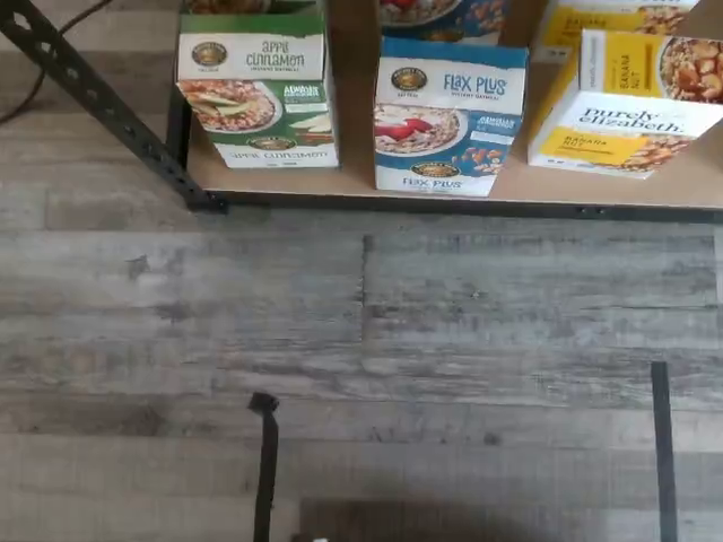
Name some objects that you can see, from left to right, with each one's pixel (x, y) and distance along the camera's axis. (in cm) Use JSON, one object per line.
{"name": "green oatmeal box", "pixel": [259, 84], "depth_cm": 57.2}
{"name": "black tape strip", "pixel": [264, 405], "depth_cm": 81.2}
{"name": "blue oatmeal box", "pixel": [447, 116], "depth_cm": 57.6}
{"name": "yellow white cereal box", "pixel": [626, 104], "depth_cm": 57.8}
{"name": "black tape strip", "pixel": [659, 370], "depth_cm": 80.2}

